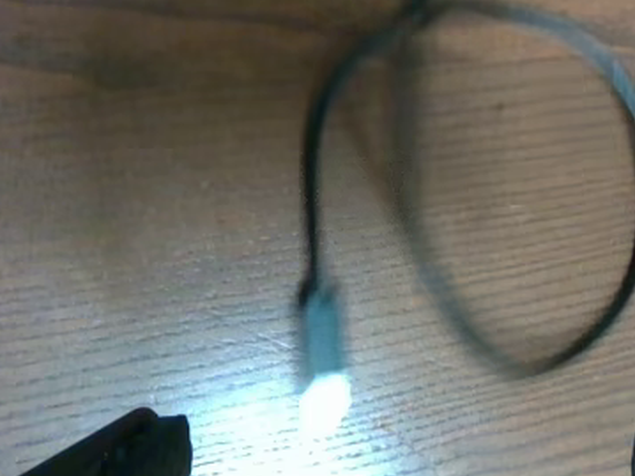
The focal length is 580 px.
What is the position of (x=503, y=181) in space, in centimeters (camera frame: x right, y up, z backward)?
(6.7, 2.0, -19.9)

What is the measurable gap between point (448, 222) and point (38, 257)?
0.410 ft

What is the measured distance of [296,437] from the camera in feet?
0.63

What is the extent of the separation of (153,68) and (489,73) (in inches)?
4.30

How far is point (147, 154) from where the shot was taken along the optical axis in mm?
180

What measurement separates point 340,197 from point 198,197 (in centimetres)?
4.3

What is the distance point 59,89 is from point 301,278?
8.7cm

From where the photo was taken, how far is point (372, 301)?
7.59 inches

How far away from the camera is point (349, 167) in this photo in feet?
0.62

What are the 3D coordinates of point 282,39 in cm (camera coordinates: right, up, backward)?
(-1.0, 6.2, -18.4)

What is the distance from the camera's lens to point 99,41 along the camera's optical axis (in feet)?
0.58

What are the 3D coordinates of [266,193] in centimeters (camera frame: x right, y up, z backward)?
(-1.5, 1.4, -18.5)

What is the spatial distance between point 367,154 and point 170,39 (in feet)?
0.22

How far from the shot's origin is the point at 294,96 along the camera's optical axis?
185 mm

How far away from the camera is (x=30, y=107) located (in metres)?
0.17

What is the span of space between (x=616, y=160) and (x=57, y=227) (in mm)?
191

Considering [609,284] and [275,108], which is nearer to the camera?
[275,108]

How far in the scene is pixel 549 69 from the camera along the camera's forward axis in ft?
0.66

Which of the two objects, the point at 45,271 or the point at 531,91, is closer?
the point at 45,271

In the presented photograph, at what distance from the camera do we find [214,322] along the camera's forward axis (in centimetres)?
18.5
